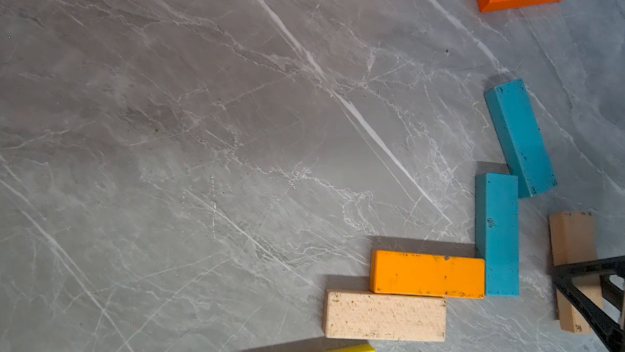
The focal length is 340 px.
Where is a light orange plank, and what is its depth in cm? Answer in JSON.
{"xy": [427, 274], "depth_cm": 24.3}
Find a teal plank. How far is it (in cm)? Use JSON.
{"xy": [497, 234], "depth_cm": 25.9}
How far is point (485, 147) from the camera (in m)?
0.281
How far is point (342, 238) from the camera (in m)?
0.247
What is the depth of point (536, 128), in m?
0.277
